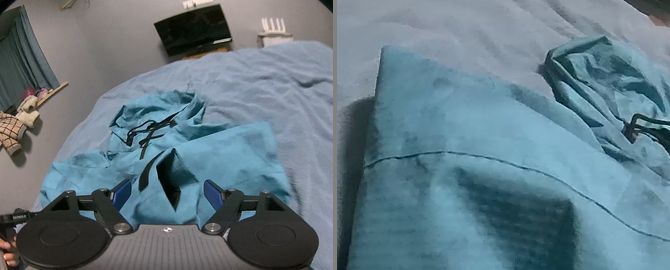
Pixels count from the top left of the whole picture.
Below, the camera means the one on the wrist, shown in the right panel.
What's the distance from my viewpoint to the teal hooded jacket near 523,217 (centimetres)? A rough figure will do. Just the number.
19
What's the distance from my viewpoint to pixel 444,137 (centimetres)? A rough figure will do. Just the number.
20
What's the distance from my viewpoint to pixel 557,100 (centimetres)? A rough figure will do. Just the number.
48
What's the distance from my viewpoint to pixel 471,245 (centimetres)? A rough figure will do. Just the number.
18
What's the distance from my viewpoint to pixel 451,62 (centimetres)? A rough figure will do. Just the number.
45
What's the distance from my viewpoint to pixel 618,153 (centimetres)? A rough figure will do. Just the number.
40
